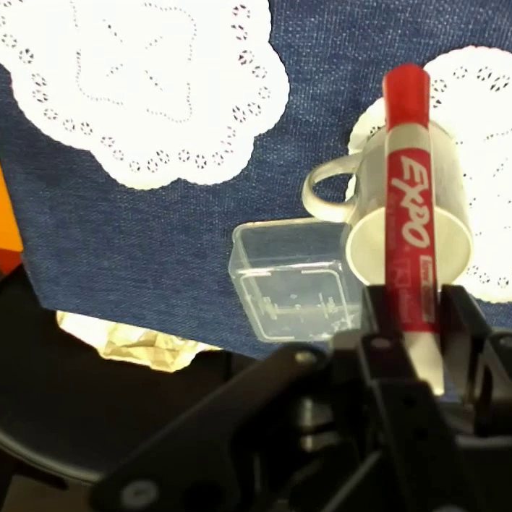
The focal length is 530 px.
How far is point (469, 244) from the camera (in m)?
0.352
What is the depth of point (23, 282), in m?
0.830
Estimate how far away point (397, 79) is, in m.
0.212
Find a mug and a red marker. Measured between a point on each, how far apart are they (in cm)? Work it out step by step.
Mug: at (361, 210), depth ≈ 36.1 cm
Red marker: at (410, 189), depth ≈ 18.7 cm
Gap across the image ≈ 0.9 cm
Depth gap = 36.1 − 18.7 = 17.4 cm
Total distance = √(gap across the image² + depth gap²) = √(0.9² + 17.4²) = 17.4 cm
